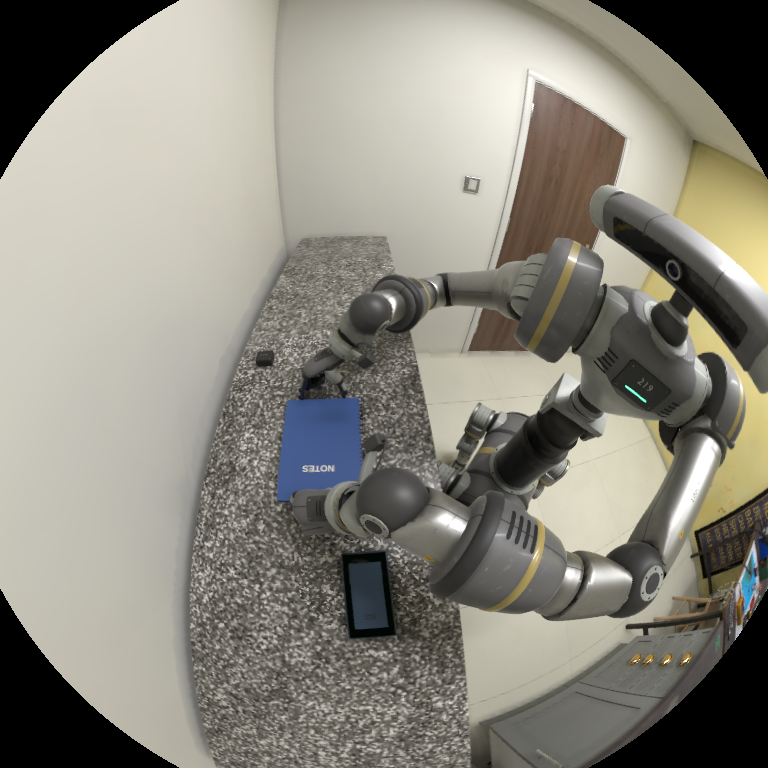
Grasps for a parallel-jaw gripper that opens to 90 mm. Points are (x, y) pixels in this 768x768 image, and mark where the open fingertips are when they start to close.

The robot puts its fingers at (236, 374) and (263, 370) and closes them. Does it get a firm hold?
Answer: No

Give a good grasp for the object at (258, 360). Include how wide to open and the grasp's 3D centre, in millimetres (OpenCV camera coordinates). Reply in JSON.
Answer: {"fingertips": [[251, 362], [279, 358]], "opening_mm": 72, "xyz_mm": [-290, -58, 595]}

